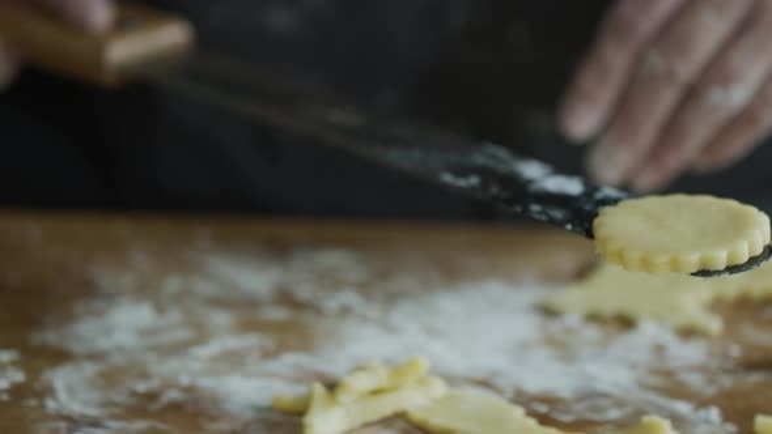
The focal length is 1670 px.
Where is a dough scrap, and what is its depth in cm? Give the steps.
Position in the image: (641, 298)
Edge pixels: (547, 300), (720, 317)
Apparent span = √((720 − 547)² + (317 − 300)²) = 174 px
True span ≈ 7.2 cm
Distance from the camera = focal length × true span / apparent span = 1670 × 7.2 / 174 = 69.1 cm
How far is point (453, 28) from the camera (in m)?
0.794
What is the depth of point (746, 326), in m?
0.684
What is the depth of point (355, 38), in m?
0.795
